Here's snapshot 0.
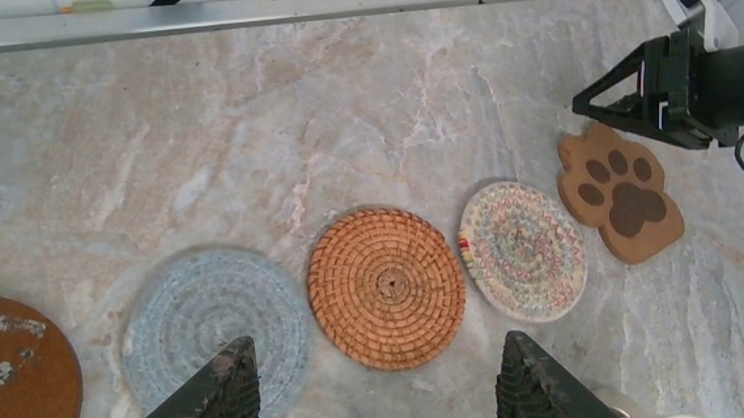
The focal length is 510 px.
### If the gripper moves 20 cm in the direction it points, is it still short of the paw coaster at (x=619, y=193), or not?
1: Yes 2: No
1

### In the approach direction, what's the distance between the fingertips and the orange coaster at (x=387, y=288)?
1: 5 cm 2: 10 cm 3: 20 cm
3

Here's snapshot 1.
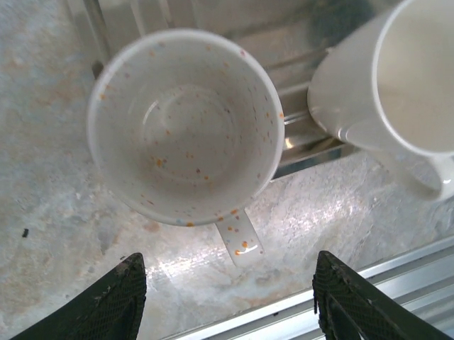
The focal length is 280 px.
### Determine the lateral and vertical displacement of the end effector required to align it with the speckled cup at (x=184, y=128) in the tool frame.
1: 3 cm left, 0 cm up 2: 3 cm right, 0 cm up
1

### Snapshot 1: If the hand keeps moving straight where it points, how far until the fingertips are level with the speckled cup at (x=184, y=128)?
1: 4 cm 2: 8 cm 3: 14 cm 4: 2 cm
3

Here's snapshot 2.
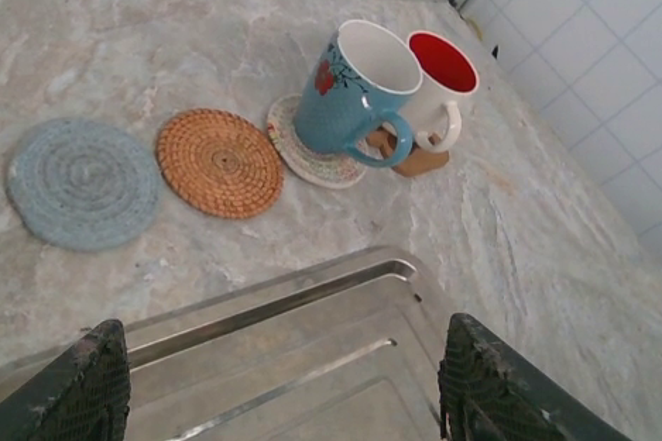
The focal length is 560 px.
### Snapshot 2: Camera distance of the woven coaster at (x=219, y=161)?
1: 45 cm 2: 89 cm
1

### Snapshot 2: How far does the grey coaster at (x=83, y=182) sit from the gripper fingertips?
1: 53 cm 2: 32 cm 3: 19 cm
2

